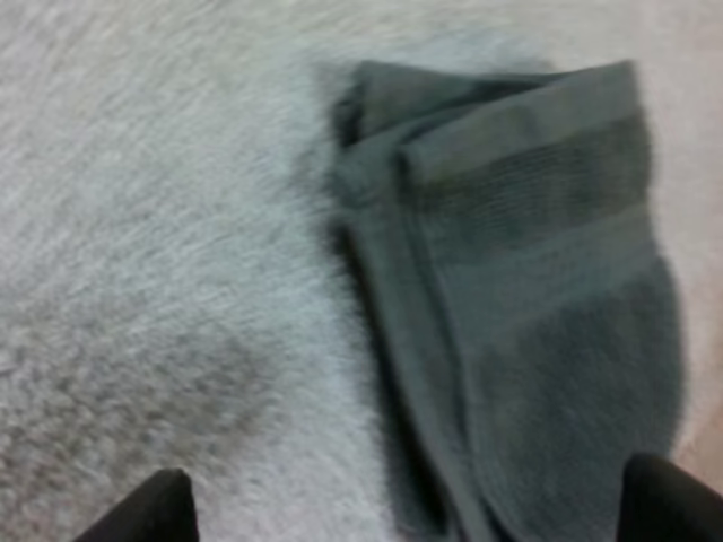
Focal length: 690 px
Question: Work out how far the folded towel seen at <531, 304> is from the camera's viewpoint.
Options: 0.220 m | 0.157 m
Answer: 0.157 m

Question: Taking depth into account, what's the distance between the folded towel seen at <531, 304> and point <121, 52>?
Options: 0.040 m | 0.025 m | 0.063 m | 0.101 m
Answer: 0.101 m

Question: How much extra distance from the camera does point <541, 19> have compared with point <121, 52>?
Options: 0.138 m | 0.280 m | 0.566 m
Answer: 0.138 m

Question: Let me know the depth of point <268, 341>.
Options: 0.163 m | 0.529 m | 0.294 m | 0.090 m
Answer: 0.163 m

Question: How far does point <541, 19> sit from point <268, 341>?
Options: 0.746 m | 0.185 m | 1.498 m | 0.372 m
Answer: 0.185 m

